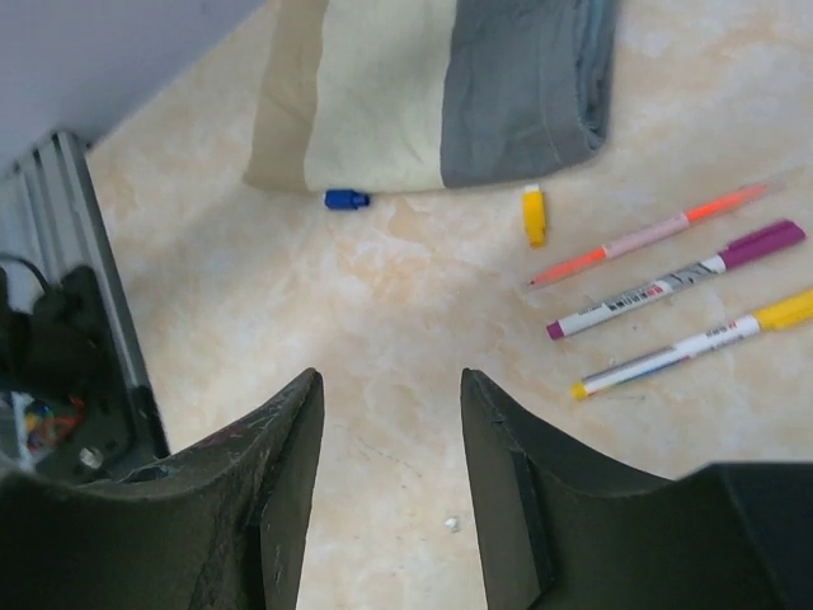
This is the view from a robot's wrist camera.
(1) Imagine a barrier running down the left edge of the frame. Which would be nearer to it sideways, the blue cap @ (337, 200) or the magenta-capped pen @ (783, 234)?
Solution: the blue cap
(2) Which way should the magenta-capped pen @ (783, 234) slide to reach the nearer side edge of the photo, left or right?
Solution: right
